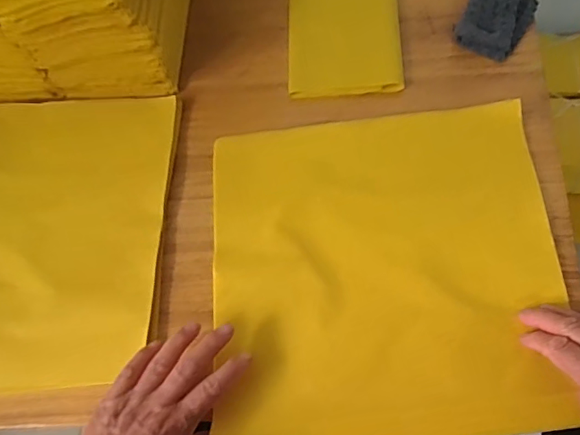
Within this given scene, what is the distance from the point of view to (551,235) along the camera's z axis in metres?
0.401

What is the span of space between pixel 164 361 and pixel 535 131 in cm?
40.7

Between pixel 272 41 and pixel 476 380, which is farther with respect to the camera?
pixel 272 41

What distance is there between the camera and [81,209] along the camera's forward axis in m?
0.518

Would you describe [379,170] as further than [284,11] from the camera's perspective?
No

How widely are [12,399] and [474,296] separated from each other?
1.361ft

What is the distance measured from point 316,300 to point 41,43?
0.361m

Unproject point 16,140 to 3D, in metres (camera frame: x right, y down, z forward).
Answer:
(-0.271, -0.073, 0.577)

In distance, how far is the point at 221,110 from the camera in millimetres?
552

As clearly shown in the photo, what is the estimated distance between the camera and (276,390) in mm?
398

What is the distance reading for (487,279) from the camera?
40.3cm

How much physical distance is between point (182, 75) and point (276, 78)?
103 millimetres

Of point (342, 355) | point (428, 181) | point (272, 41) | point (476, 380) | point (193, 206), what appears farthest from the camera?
point (272, 41)

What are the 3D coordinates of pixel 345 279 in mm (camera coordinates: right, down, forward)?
(53, 58, 430)

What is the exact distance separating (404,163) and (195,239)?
0.711ft

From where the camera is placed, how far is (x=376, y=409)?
0.380 meters

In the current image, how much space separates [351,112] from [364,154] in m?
0.060

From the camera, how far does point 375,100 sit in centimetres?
51.6

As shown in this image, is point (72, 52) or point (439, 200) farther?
point (72, 52)

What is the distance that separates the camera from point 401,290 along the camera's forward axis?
16.34 inches

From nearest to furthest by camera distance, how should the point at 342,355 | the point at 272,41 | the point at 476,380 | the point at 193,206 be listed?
the point at 476,380
the point at 342,355
the point at 193,206
the point at 272,41

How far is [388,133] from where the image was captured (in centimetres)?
47.4

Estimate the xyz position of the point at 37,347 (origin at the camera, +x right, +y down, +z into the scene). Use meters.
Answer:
(-0.214, 0.117, 0.456)
